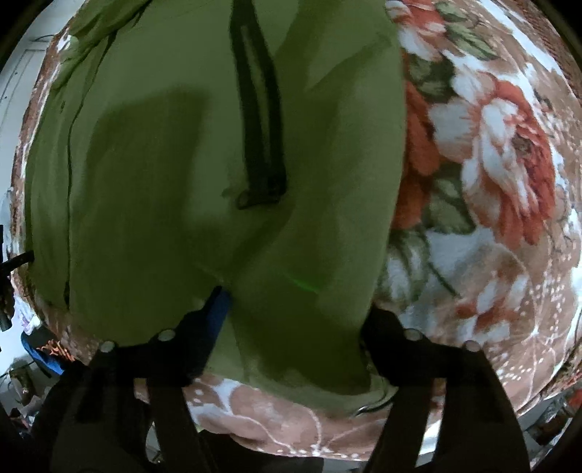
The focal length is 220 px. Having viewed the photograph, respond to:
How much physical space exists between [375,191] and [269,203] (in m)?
0.055

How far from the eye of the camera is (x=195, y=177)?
120mm

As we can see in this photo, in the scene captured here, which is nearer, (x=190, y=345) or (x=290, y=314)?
(x=190, y=345)

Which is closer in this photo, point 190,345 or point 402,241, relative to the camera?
point 190,345

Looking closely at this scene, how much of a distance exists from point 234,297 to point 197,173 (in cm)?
7.3

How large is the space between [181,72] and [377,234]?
162 millimetres

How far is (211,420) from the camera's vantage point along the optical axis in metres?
0.147

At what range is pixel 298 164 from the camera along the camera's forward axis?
0.108 metres

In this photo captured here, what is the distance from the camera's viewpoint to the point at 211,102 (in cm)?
11.5

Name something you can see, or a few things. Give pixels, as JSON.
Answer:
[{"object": "blanket", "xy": [491, 164]}]

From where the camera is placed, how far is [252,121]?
0.113 meters

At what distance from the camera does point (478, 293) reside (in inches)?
4.13

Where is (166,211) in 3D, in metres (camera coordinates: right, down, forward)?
(-0.076, -0.015, 0.122)

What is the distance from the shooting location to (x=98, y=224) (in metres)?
0.117

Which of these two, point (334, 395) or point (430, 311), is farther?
point (430, 311)

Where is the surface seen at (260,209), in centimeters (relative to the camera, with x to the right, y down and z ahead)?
(-1.5, -1.4, 11.6)

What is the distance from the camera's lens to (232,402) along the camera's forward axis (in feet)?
0.472

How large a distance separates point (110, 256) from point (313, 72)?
175mm
